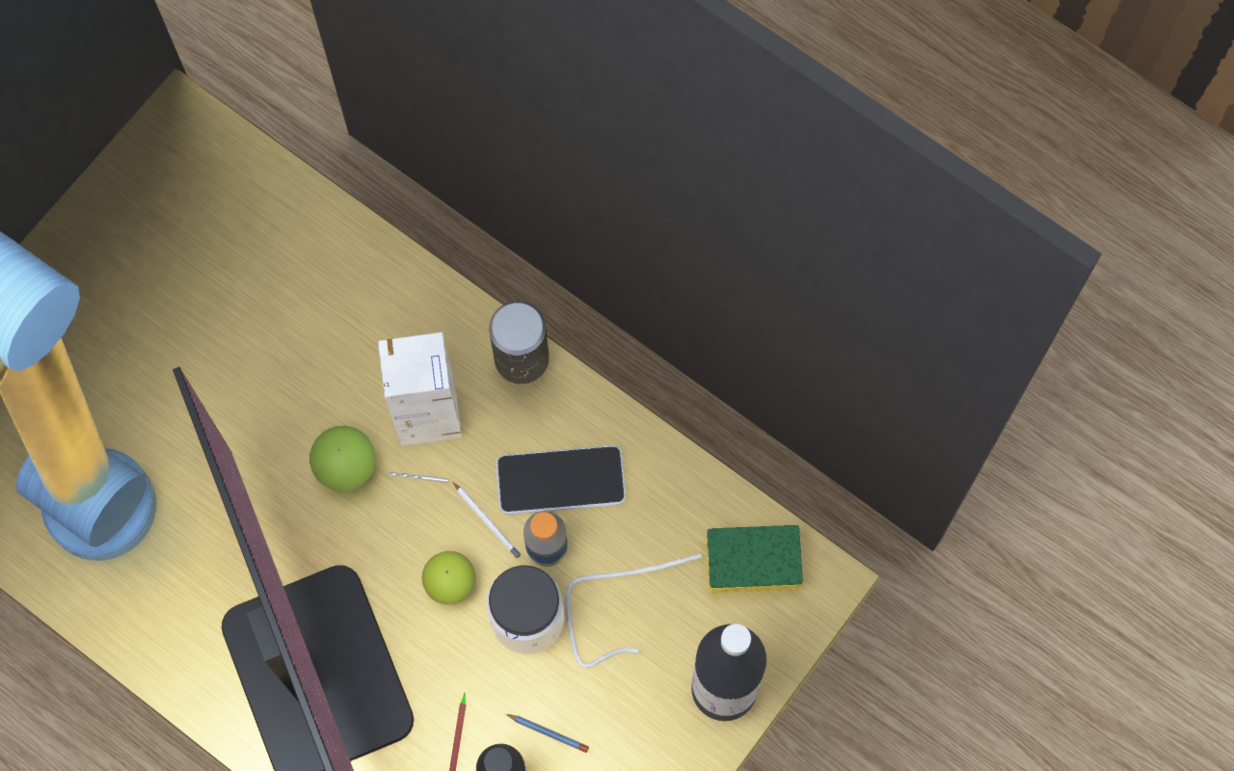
> The sponge at column 754, row 559 — depth? Use a full sentence.
The sponge at column 754, row 559 appears at a camera distance of 266 centimetres.
> In three-dimensional space, how far apart are the sponge at column 754, row 559 and the jar at column 525, row 609? Use a full sentence.
A straight line from the sponge at column 754, row 559 to the jar at column 525, row 609 would be 28 centimetres long.
> How far does the camera sit from the box at column 419, row 388? Use a full sentence.
The range from the camera to the box at column 419, row 388 is 255 centimetres.
> Find the distance between the jar at column 525, row 609 and the camera. Use a full sentence.
The jar at column 525, row 609 lies at roughly 257 centimetres from the camera.
> Need depth of the surface at column 1078, row 633 from the camera. Use a full sentence.
Relative to the camera, the surface at column 1078, row 633 sits at a depth of 336 centimetres.
> Estimate depth: the surface at column 986, row 568. Use a full sentence.
Measured from the camera, the surface at column 986, row 568 is 339 centimetres away.
